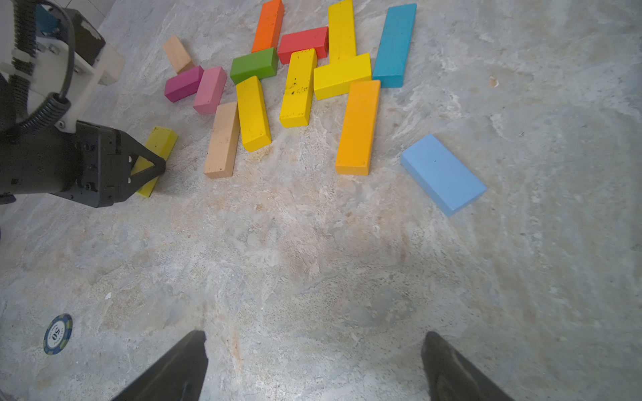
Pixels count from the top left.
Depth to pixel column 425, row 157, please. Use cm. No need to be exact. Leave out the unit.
18

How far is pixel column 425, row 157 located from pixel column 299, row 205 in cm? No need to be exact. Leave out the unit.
12

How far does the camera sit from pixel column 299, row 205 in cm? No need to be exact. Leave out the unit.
22

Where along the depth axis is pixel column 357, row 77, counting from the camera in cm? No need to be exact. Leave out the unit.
23

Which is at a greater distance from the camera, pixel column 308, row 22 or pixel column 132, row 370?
pixel column 308, row 22

